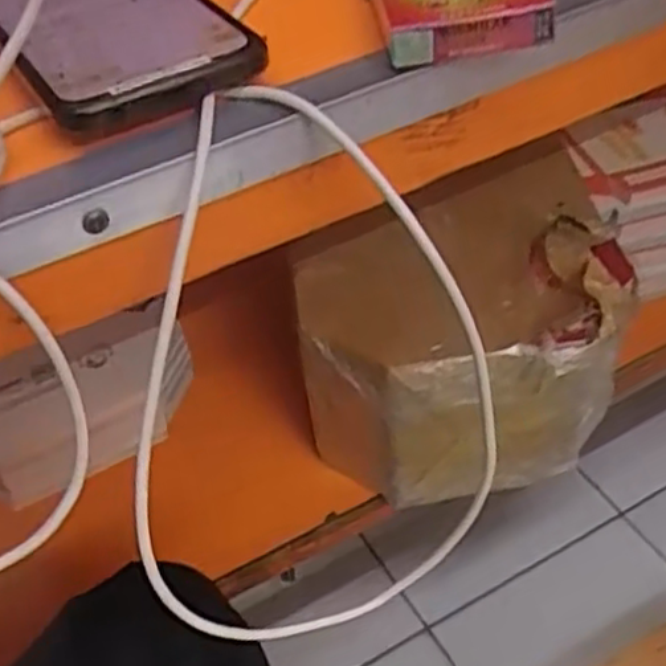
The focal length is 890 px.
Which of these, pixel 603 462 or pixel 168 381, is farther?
pixel 603 462

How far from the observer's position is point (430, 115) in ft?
1.143

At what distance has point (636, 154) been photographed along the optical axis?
104.2cm

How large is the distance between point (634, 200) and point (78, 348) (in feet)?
1.969

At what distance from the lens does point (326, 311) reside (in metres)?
0.796

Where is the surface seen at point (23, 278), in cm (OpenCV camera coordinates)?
(-10.4, -1.8, 29.7)

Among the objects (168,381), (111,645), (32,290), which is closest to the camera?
(32,290)

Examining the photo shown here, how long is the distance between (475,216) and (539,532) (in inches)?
20.32

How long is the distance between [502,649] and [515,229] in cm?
55.0

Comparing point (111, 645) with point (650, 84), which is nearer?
point (650, 84)

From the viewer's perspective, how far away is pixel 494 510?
3.890 feet

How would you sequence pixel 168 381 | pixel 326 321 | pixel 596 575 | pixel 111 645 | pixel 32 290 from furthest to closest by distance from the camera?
pixel 596 575
pixel 168 381
pixel 326 321
pixel 111 645
pixel 32 290

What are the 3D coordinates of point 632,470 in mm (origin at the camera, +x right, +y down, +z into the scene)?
(405, 187, 1220)

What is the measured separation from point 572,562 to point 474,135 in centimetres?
89.7

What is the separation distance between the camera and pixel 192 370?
95.5 centimetres

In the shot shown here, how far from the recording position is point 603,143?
1.023m

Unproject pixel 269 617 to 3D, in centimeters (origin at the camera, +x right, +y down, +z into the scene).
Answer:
(-8.0, 35.9, 112.2)

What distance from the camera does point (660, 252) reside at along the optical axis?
3.244 feet

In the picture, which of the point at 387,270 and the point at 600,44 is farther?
the point at 387,270

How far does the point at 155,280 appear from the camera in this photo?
324 millimetres

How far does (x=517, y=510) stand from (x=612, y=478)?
0.141m

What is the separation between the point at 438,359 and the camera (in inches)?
28.21

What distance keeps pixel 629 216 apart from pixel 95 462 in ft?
2.029
